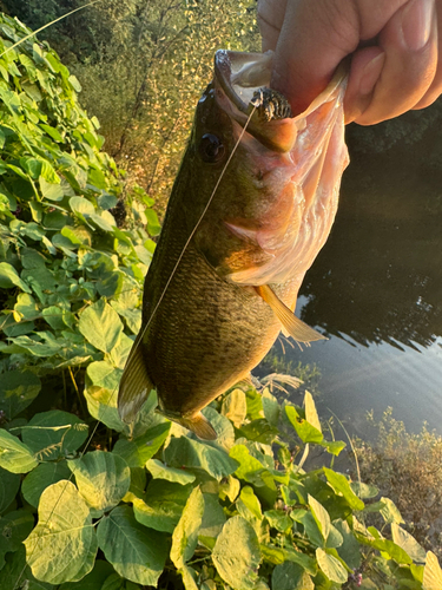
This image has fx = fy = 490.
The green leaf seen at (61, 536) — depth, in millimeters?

573 mm.

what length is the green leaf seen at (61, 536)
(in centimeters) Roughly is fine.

12 cm.

